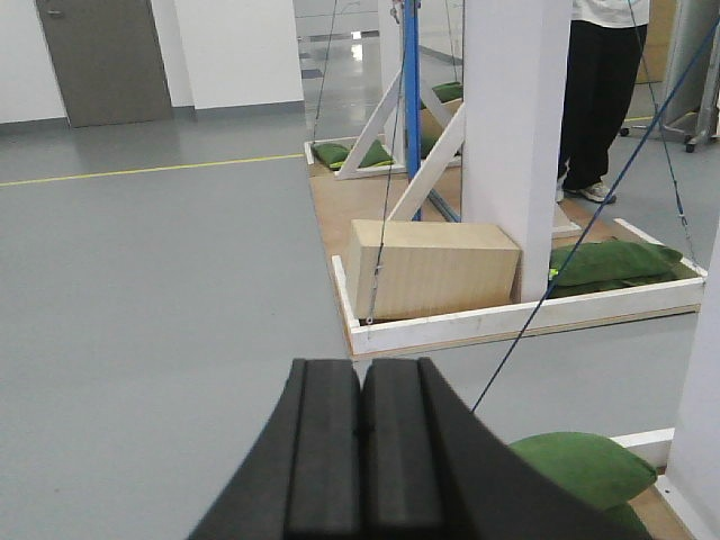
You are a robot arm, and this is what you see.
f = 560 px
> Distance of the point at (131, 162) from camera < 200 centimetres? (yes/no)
No
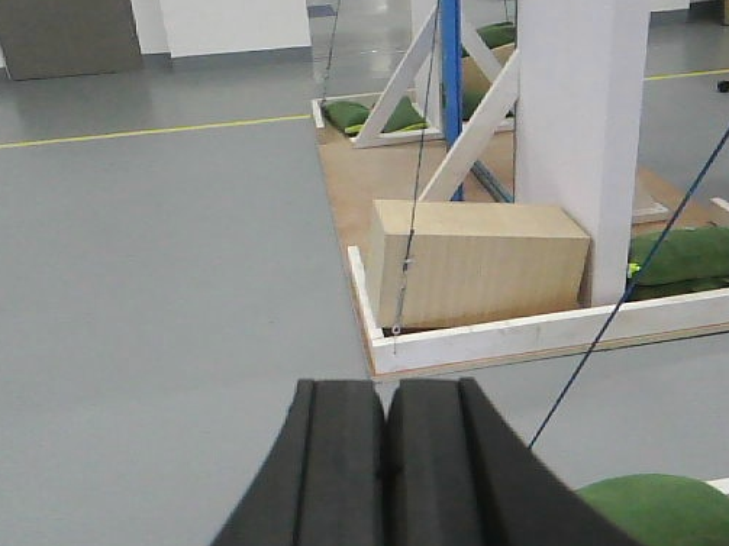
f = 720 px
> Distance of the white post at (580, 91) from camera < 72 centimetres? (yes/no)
No
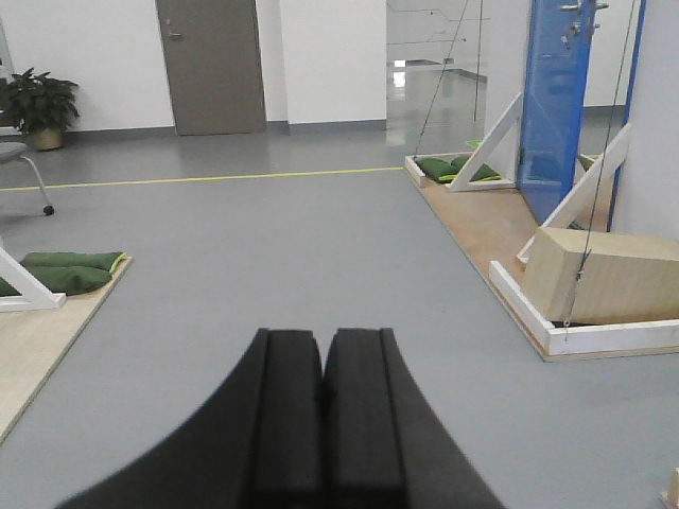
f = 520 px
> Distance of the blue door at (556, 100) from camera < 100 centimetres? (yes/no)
No
